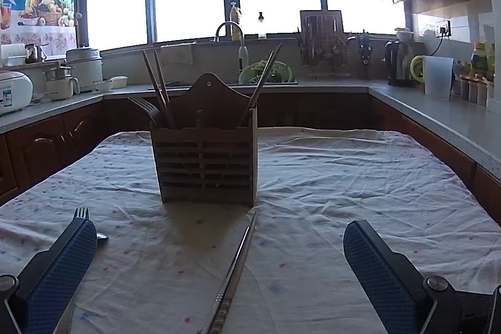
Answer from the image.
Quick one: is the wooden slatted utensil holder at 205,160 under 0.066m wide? No.
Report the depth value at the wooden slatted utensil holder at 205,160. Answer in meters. The depth is 0.414m.
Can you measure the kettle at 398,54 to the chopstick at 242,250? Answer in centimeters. It comes to 136.0cm.
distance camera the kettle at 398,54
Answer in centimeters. It's roughly 123.3cm from the lens.
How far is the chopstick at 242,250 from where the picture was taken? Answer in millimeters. Estimated at 315mm.
